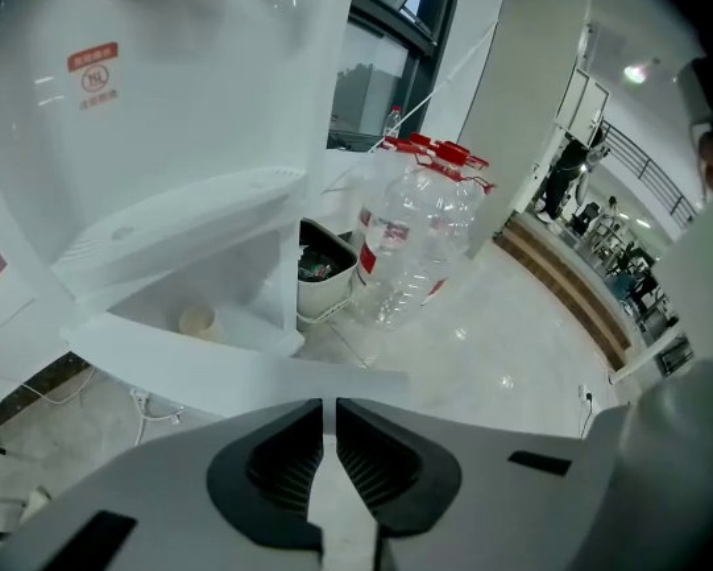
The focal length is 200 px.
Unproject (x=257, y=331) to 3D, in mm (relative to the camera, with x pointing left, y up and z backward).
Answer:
(237, -110, -433)

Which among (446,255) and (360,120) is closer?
(446,255)

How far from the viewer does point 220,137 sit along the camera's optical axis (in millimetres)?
122

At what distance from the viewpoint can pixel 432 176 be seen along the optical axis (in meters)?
0.382

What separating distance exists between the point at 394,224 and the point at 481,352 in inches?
24.45

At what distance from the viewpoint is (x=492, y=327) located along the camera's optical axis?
82.1cm

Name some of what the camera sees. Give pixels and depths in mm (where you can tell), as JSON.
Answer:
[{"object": "small cup", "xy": [194, 321], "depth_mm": 317}, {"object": "white cabinet door", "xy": [219, 371]}, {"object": "white water dispenser", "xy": [166, 136]}]

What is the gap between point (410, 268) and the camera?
18.61 inches

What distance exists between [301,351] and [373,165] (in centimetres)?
60.5

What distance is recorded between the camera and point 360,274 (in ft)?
1.817

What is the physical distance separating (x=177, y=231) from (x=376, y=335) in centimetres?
58.9

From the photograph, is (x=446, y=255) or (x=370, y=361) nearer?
(x=446, y=255)

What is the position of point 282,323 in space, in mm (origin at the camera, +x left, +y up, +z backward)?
(173, -89, -438)

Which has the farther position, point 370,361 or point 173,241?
point 370,361

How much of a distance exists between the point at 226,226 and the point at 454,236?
419mm

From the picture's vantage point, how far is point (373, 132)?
1140 millimetres

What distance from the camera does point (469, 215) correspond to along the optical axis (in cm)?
39.7

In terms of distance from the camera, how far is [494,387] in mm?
599
